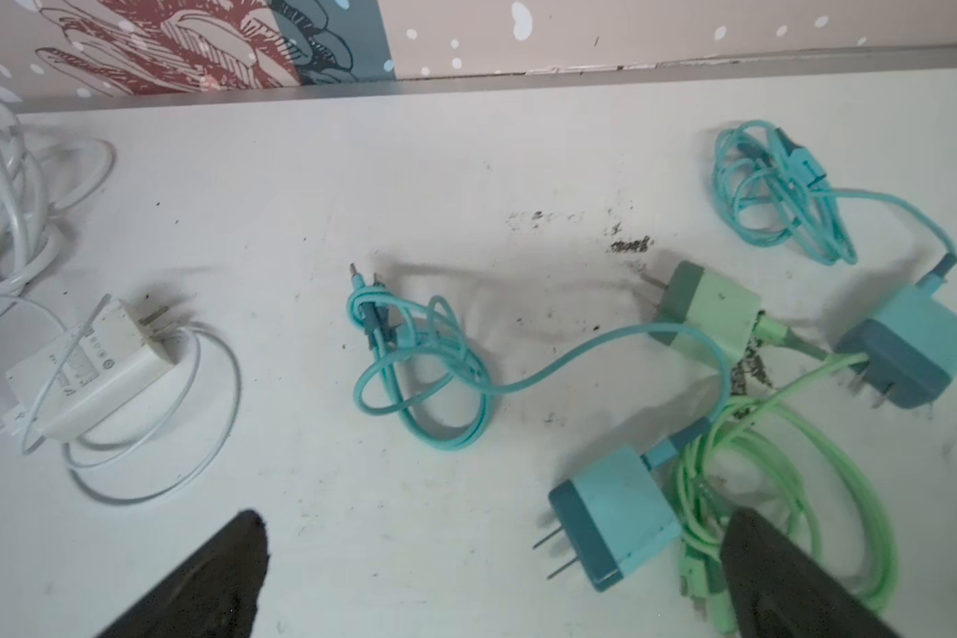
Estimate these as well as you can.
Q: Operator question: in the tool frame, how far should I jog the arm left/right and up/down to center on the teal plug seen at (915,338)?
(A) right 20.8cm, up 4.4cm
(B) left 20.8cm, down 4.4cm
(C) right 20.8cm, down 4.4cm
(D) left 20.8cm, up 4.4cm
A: (C)
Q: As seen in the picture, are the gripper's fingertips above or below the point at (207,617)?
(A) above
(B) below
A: (A)
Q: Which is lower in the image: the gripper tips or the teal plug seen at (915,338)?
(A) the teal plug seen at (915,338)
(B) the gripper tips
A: (B)
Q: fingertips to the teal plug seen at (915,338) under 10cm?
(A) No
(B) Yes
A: (A)
